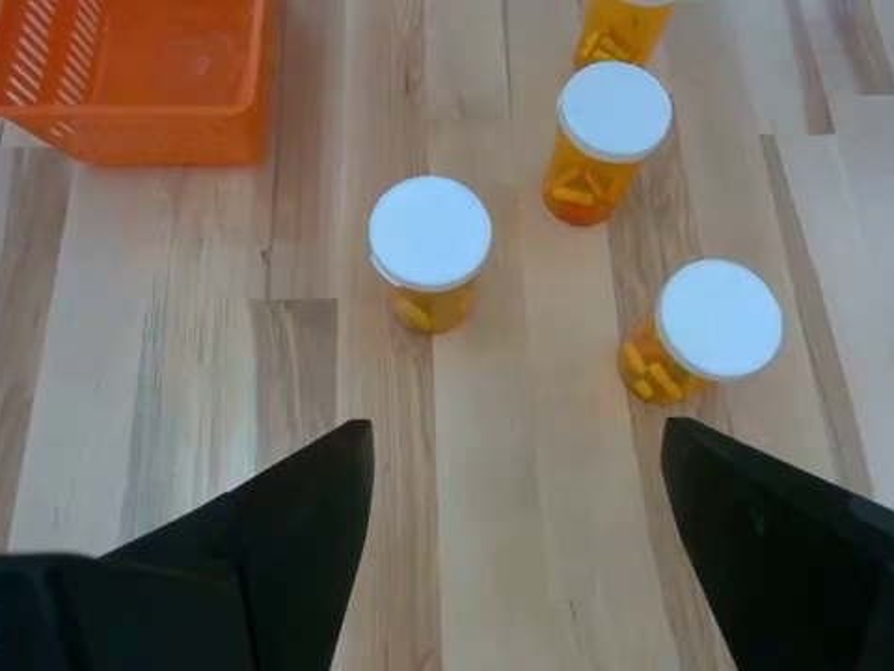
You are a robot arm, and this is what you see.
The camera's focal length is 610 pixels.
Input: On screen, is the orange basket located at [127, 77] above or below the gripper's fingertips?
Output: above
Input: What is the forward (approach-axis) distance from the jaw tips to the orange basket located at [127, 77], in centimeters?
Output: 24.0
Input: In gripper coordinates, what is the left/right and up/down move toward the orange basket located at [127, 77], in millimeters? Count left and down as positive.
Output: (188, -78)
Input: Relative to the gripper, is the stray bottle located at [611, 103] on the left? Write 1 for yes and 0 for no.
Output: 0
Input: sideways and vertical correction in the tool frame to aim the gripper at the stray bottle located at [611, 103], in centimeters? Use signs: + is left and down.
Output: (-4.6, -6.3)
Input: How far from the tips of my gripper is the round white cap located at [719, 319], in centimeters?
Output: 13.5
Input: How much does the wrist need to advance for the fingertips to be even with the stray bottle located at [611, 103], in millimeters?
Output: 164
